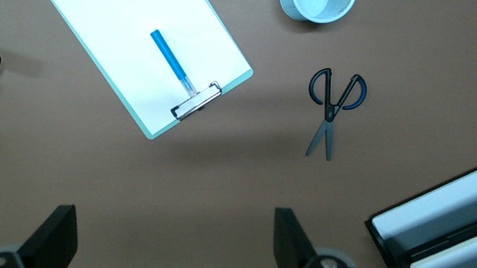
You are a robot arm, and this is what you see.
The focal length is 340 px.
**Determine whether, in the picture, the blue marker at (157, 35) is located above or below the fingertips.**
above

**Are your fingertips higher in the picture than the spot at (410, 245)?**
yes

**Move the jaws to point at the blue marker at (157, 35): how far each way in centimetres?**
5.7 cm left, 11.0 cm up

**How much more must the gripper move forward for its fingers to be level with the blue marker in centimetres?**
approx. 41.2 cm

